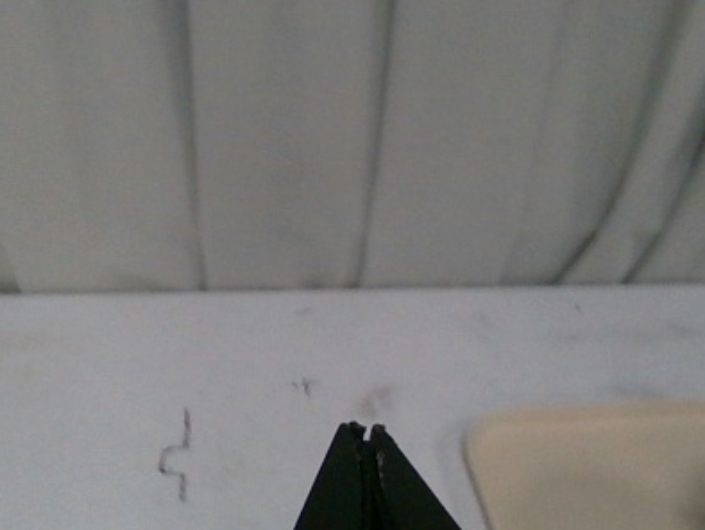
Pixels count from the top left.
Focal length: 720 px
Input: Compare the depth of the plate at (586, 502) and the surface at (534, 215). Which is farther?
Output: My answer is the surface at (534, 215).
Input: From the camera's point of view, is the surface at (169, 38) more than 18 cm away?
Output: yes
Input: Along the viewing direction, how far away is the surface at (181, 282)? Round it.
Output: Its depth is about 53 cm.
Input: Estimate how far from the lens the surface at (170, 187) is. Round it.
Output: Its depth is about 47 cm.
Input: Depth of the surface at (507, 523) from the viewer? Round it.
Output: Roughly 38 cm from the viewpoint.
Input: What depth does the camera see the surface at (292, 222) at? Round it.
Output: Around 50 cm.
